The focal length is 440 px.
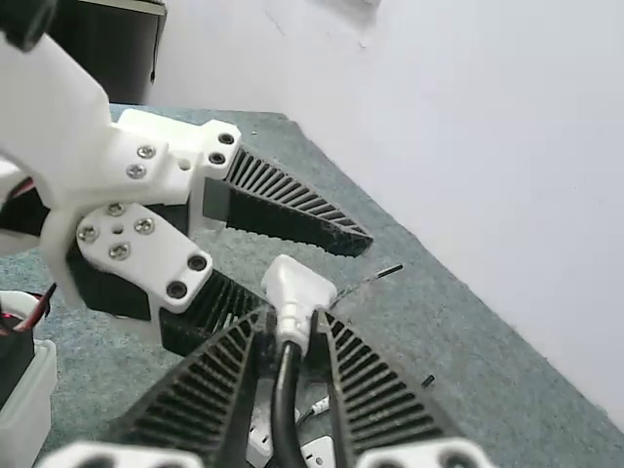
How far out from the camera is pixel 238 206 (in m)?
0.162

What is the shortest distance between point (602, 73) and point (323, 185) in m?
0.376

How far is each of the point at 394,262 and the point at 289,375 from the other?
1.581ft

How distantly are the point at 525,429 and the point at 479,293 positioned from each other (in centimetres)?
18.6

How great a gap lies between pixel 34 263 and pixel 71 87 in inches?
12.81

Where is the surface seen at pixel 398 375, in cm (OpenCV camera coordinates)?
(1.7, 3.0, 9.5)

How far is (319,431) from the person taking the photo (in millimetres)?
343

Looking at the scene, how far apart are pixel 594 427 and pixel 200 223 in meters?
0.497

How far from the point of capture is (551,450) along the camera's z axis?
0.422m

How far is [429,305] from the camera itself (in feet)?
1.752

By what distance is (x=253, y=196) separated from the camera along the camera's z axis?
0.158 meters

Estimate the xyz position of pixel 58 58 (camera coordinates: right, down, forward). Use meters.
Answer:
(-0.070, -0.047, 0.117)

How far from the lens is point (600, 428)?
1.541 ft

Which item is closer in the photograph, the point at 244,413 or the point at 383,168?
the point at 244,413

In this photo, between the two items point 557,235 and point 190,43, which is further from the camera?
point 190,43

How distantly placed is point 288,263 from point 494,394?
403 mm

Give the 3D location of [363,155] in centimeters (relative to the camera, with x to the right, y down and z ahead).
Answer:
(6.8, -12.6, 70.1)

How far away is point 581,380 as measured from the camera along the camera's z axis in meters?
0.497

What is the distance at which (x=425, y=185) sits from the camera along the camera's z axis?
0.613 metres

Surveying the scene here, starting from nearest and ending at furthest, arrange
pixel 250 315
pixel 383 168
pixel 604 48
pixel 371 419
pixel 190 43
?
pixel 371 419 → pixel 250 315 → pixel 604 48 → pixel 383 168 → pixel 190 43

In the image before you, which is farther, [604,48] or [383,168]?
[383,168]

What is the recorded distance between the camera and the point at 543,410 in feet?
1.513

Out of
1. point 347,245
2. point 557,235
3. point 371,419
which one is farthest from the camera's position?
point 557,235
